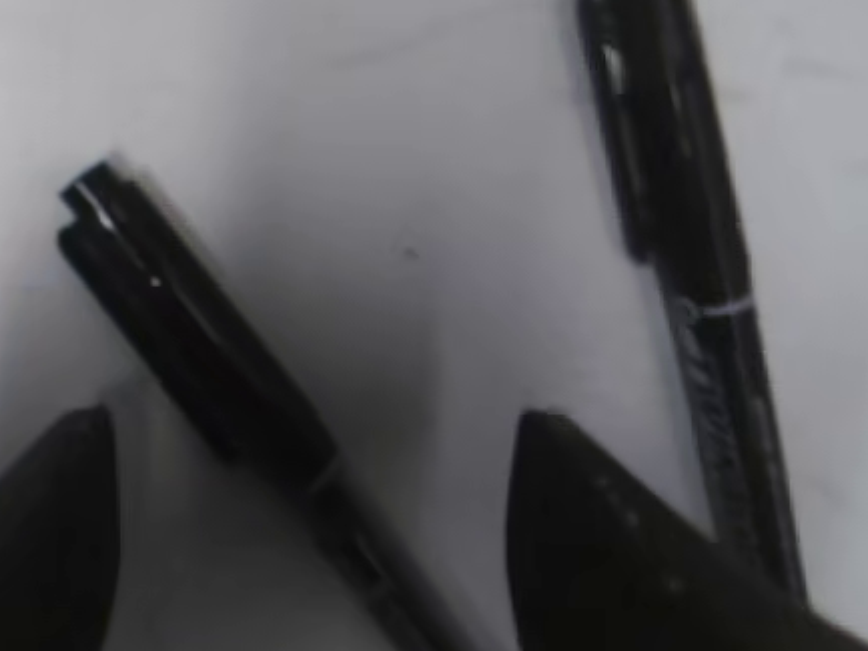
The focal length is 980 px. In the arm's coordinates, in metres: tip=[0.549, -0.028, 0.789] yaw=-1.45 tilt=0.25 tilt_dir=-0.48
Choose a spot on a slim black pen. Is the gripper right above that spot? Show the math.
Slim black pen: at (658, 113)
Going straight down, the gripper lands at: (293, 435)
Offset right in the picture ~ 0.049 m
Offset up in the picture ~ 0.043 m
Picture right, in the arm's axes = (cos(yaw), sin(yaw)) = (cos(-1.45), sin(-1.45)) = (0.121, -0.993)
Picture up, in the arm's axes = (-sin(yaw), cos(yaw)) = (0.993, 0.121)
Move = offset right * picture right + offset up * picture up = 0.049 * (0.121, -0.993) + 0.043 * (0.993, 0.121) = (0.049, -0.043) m
Goal = tip + move = (0.549, -0.028) + (0.049, -0.043) = (0.598, -0.071) m
Length of the move = sqrt(0.049**2 + (-0.043)**2) = 0.065 m
Lined up (within 0.02 m)? 0.065 >= 0.02, so no
